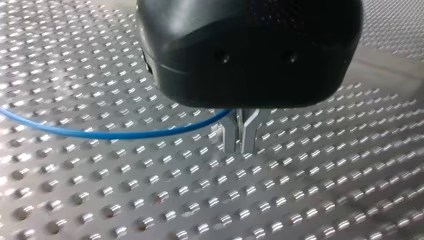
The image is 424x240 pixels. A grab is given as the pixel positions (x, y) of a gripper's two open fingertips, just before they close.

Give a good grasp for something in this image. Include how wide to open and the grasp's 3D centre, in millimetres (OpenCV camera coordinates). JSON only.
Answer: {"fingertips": [[120, 158], [138, 129]], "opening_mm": 30, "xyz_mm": [-57, 11, 207]}

